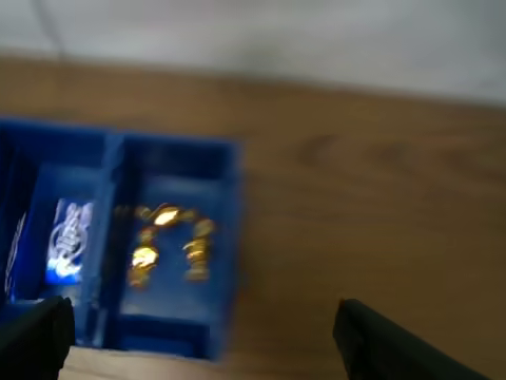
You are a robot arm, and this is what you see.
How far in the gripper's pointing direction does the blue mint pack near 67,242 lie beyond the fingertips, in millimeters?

165 millimeters

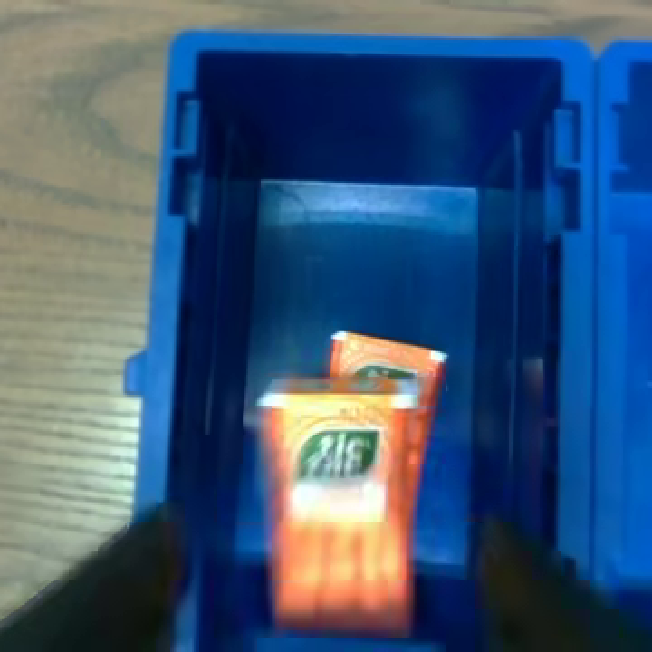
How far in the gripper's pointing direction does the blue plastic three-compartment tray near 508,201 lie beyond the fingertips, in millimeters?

102 millimeters

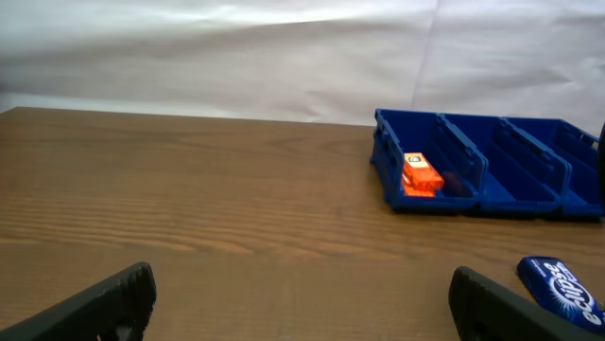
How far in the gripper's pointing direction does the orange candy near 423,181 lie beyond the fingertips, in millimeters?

274 millimeters

